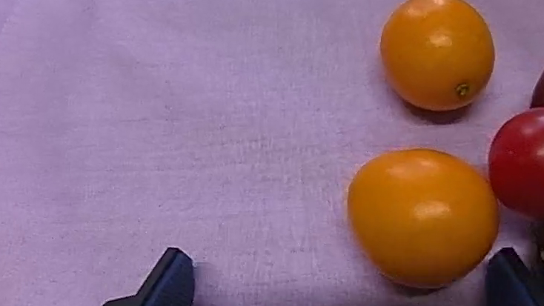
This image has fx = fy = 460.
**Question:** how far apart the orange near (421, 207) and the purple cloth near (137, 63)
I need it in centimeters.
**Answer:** 12.8 centimetres

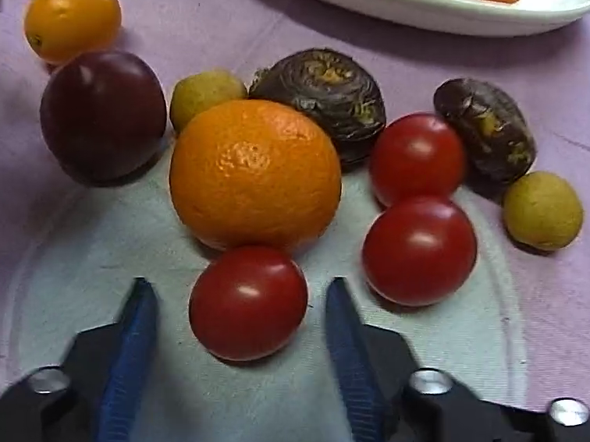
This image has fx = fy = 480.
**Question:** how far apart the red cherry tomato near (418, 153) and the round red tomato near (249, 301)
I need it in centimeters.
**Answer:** 6.6 centimetres

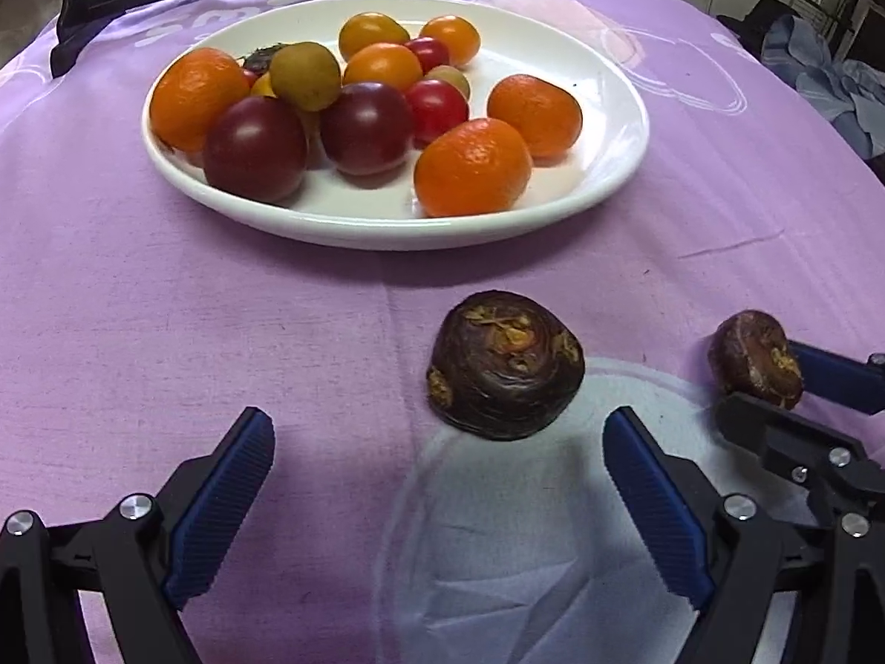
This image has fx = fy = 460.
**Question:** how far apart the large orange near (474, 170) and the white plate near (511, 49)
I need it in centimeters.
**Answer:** 18.0 centimetres

